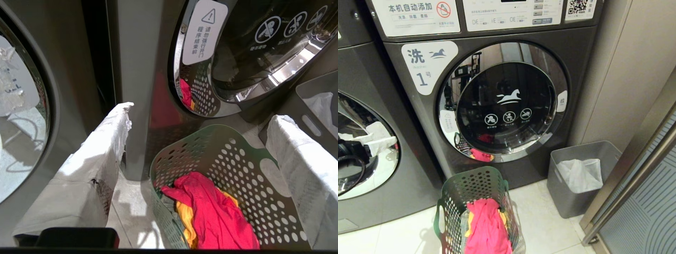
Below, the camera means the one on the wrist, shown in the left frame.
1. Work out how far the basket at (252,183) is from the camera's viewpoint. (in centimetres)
59.2 cm
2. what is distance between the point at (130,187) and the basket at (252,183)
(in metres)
0.404 m
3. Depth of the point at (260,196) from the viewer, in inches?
23.1 in
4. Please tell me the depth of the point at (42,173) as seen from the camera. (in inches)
17.1 in
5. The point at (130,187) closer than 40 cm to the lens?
no
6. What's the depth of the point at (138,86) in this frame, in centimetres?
38.3 cm
